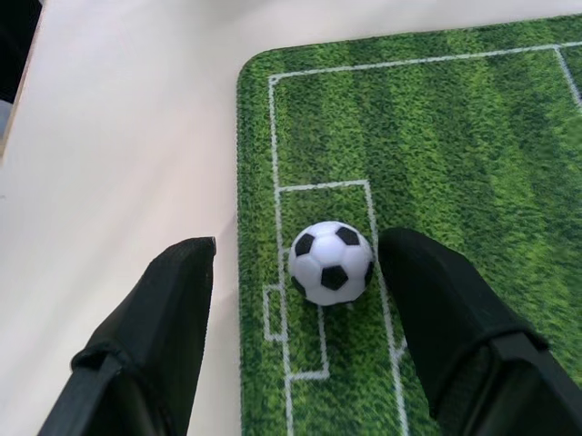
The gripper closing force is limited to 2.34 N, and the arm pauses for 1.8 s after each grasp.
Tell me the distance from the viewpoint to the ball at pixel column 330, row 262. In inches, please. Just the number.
3.4
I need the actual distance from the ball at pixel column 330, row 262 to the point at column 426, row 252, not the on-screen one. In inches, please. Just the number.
0.9
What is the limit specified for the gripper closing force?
The gripper closing force is limited to 2.34 N.
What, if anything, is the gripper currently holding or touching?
The gripper does not appear to be holding anything, as its open fingers are positioned on either side of the ball.
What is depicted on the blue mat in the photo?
The mat is green, with white pitch markings.
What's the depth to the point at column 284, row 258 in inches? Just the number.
4.3
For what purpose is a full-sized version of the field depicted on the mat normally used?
Playing football (soccer).
